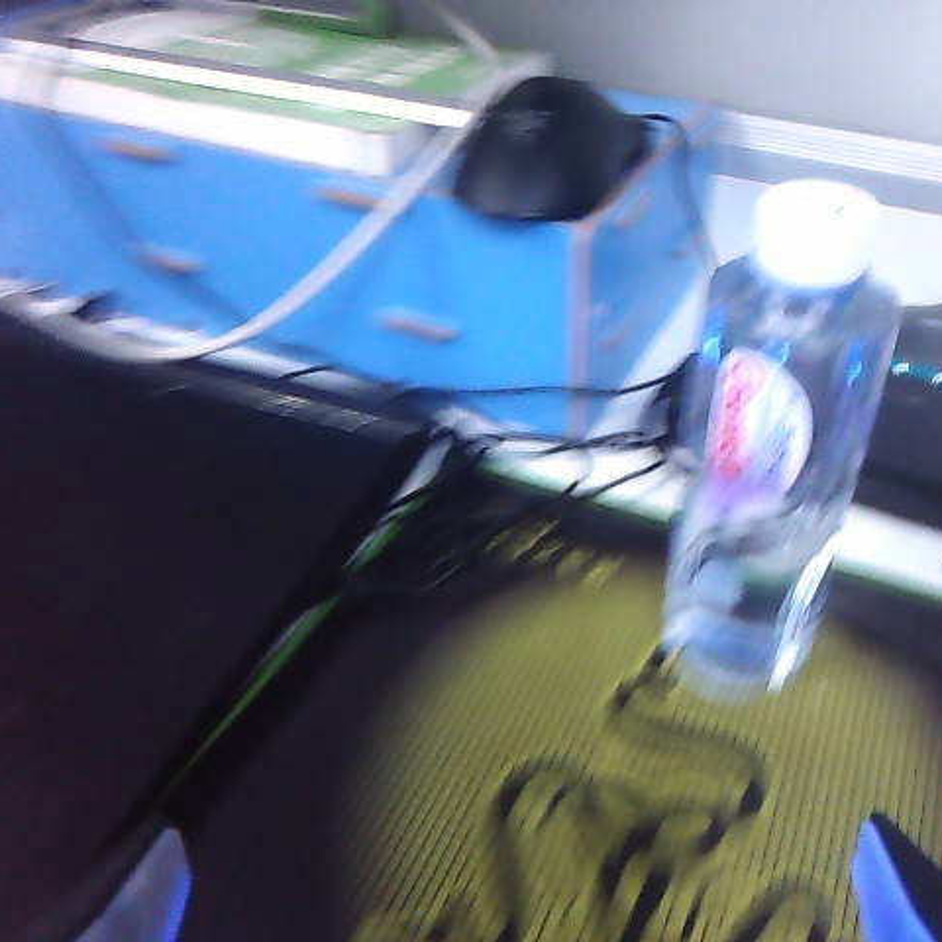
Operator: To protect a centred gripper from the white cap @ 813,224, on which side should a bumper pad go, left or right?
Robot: right
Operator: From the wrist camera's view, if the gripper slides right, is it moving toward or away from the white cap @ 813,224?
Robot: toward
